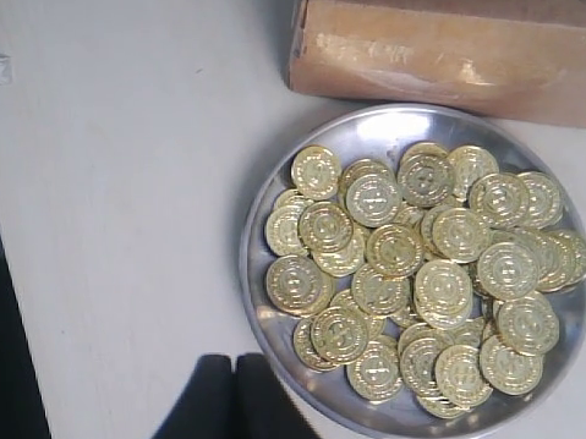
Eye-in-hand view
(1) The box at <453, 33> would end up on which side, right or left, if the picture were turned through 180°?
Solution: left
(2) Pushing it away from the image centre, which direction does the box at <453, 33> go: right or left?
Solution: right
